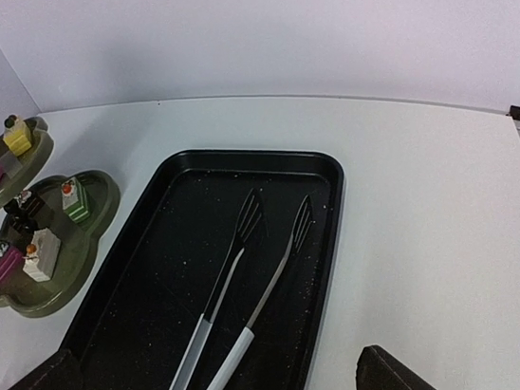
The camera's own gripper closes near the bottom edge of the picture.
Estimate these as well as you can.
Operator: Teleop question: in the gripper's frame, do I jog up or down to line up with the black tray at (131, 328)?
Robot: down
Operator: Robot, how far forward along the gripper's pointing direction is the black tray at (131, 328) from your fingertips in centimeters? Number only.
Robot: 16.6
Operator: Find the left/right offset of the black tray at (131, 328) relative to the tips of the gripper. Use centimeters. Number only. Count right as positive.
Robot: -9.1
